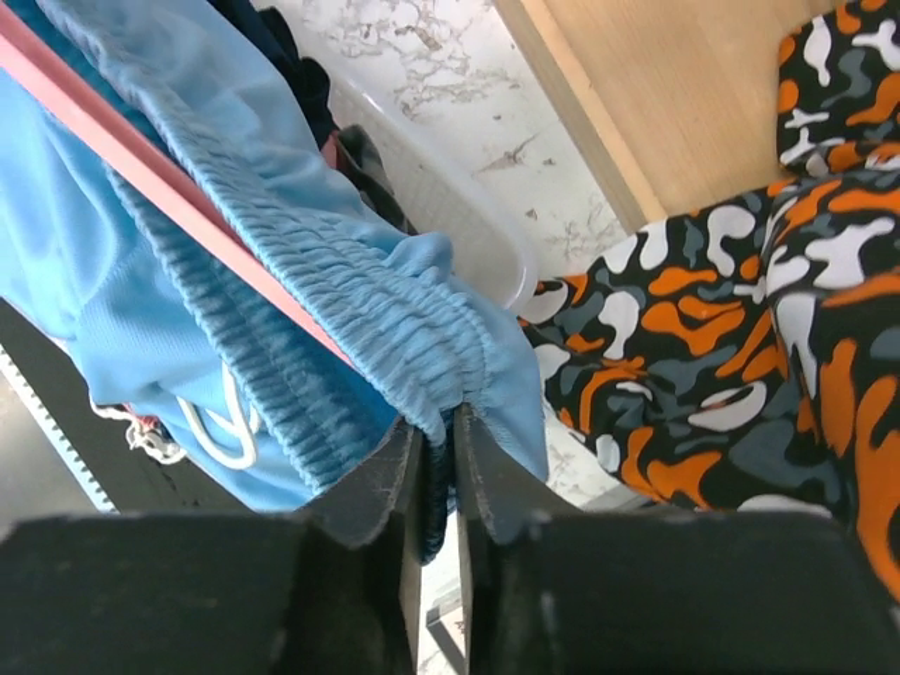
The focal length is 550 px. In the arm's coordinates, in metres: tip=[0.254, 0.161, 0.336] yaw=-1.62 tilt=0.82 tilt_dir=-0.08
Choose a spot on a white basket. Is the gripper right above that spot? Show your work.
White basket: pixel (442, 200)
Going straight down, the gripper lands at: (440, 415)
Gap right in the image ≈ 0.008 m
Gap up in the image ≈ 0.108 m
Image right, in the arm's axes = (cos(yaw), sin(yaw)) = (cos(-1.62), sin(-1.62)) = (-0.049, -0.999)
Image up, in the arm's axes = (-sin(yaw), cos(yaw)) = (0.999, -0.049)
Move = gap right * image right + gap up * image up = 0.008 * (-0.049, -0.999) + 0.108 * (0.999, -0.049) = (0.107, -0.013) m
New position = tip + move = (0.254, 0.161) + (0.107, -0.013) = (0.361, 0.148) m
Distance to move = sqrt(0.107^2 + (-0.013)^2) = 0.108 m
Lined up (within 0.02 m)? 0.108 >= 0.02, so no
